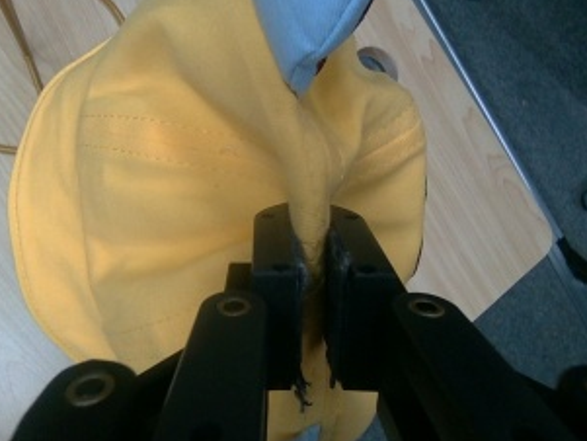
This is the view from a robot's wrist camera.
Point to the yellow hat, then give the depth in centimetres.
Answer: (x=172, y=205), 12.8 centimetres
the depth at pixel (x=548, y=75) in centimetres? Reply in plain English.
Answer: 136.4 centimetres from the camera.
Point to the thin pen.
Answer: This image doesn't seem to have a thin pen in it.
